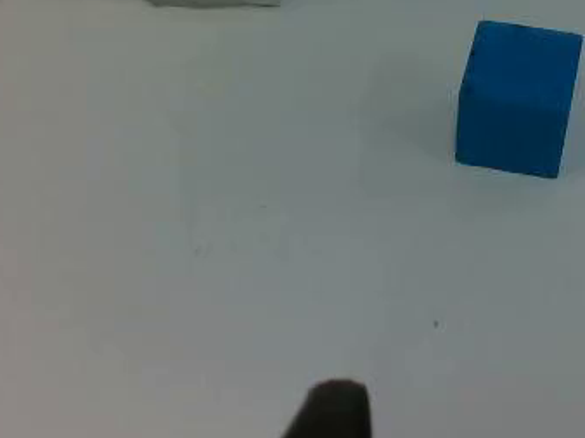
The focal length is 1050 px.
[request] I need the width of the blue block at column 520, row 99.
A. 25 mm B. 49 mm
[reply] B.
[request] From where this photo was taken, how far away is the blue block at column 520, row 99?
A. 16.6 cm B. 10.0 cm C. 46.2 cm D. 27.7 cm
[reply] C.
